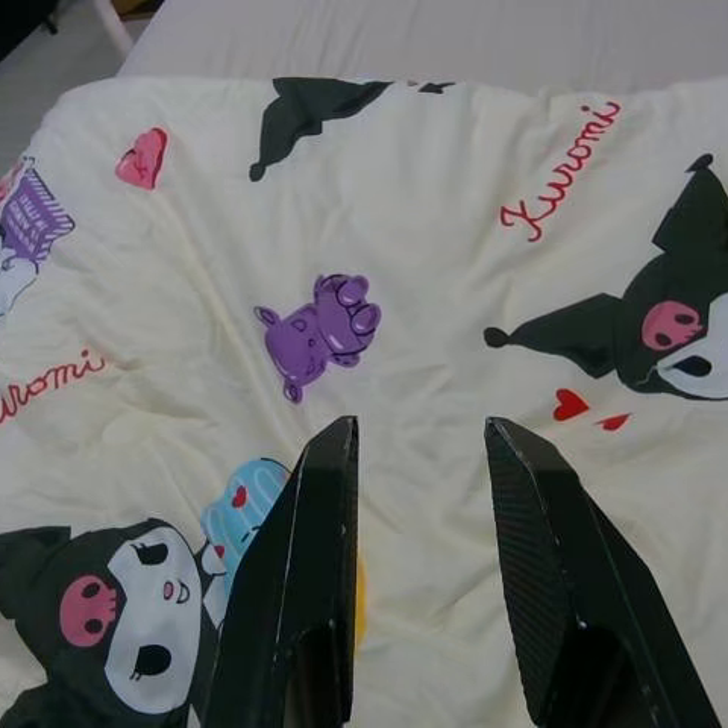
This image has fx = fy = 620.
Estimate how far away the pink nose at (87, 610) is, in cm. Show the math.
Actual size ≈ 4.2 cm
Edge pixels: (87, 575), (87, 646)
Apparent size = 646 - 575 = 71 px
Distance from the camera = focal length × actual size / apparent size = 620 × 4.2 / 71 = 36.7 cm
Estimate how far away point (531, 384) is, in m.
0.432
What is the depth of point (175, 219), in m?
0.579
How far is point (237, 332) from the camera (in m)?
0.508
